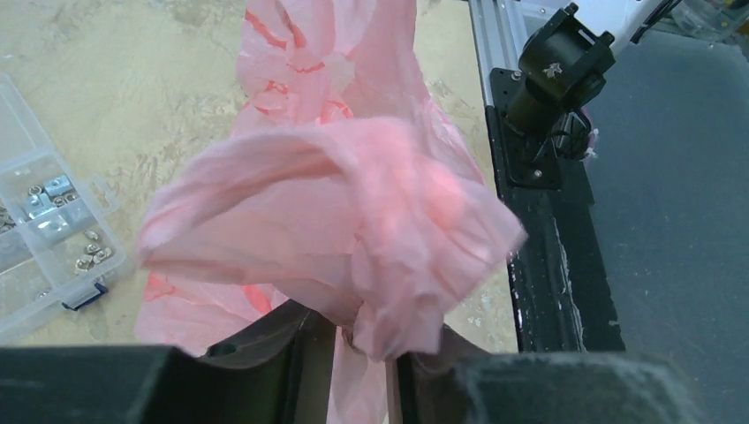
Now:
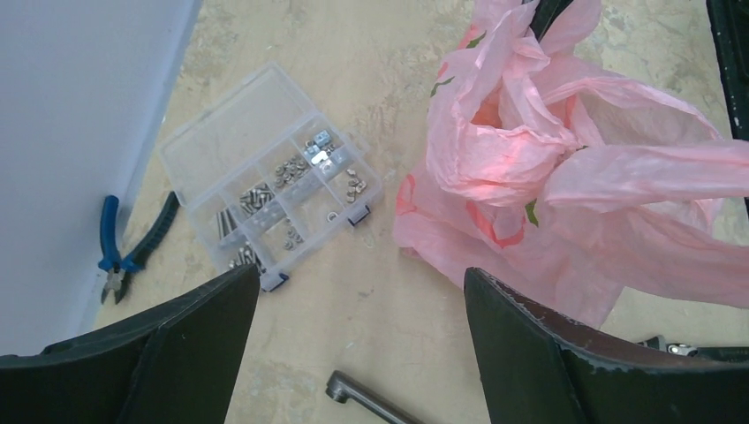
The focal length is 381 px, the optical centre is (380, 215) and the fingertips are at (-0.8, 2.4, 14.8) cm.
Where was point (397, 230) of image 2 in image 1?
[142, 321]
